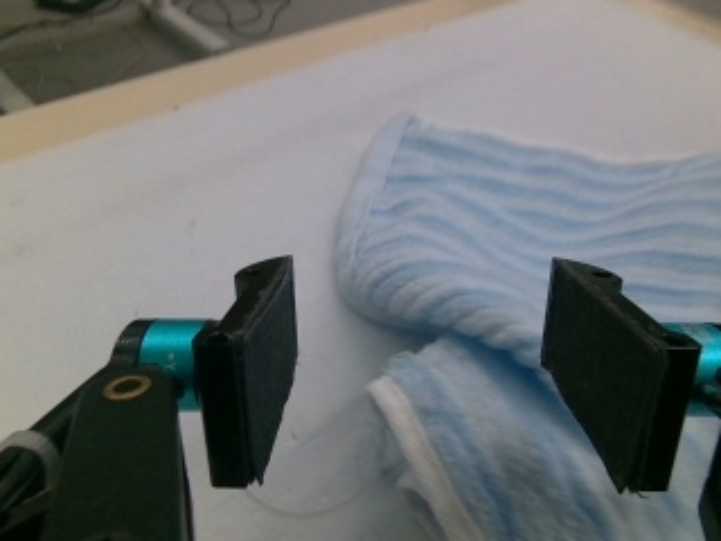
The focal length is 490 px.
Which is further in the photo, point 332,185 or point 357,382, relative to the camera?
point 332,185

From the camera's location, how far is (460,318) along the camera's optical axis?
17.8 centimetres

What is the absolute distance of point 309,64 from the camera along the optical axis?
12.97 inches

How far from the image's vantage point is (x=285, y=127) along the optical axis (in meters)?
0.280

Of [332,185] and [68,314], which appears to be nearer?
[68,314]

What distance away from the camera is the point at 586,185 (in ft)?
0.859

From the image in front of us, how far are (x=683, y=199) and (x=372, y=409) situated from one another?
0.210 metres

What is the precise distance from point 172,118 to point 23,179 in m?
0.081

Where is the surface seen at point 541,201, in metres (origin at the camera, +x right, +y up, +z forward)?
(0.094, 0.036, 0.251)

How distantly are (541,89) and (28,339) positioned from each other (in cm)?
32.1

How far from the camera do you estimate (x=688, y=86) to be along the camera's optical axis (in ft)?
1.124

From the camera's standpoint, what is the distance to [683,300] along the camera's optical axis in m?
0.213

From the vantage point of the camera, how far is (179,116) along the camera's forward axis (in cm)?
28.2

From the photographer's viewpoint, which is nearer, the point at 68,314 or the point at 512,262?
the point at 68,314

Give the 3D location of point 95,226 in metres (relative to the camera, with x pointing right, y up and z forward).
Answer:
(-0.119, 0.020, 0.223)

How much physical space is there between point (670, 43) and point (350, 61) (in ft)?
0.879

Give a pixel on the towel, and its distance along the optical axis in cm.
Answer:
(573, 213), 24.7 cm

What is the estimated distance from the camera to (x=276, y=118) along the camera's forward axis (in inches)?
11.24
